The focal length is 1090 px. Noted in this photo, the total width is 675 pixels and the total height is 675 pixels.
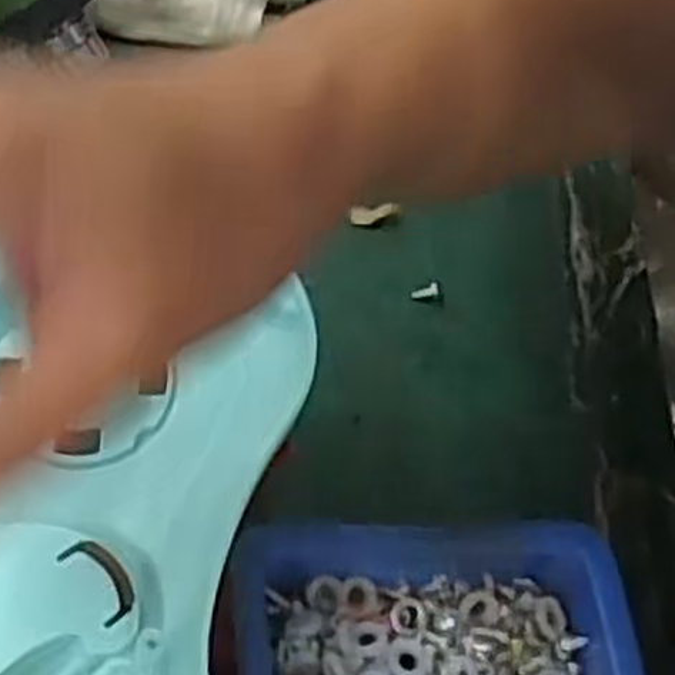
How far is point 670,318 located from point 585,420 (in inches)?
17.34

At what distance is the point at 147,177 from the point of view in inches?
7.51

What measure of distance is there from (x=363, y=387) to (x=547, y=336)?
6.9 centimetres

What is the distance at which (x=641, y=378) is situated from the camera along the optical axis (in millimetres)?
384

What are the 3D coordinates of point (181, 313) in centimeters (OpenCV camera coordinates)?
(-2.8, -0.4, 19.9)

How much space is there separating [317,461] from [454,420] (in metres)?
0.049

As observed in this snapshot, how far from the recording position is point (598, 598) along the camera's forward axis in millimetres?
295

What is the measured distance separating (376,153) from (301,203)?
0.022 m

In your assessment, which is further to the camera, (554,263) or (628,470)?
(554,263)

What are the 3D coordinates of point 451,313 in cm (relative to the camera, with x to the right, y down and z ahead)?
(3.9, -0.9, 39.2)

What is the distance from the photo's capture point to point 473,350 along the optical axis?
0.386 metres

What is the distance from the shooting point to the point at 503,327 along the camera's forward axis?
1.287ft

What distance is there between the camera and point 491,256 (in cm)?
40.4

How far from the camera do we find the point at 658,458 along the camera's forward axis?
1.218 feet

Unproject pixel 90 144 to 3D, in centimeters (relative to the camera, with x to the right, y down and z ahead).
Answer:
(-4.4, -3.4, 19.0)

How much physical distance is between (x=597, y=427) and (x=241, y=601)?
0.151m

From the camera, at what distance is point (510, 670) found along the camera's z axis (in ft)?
0.913

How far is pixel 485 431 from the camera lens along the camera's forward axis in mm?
370

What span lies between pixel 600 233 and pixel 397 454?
0.398 feet
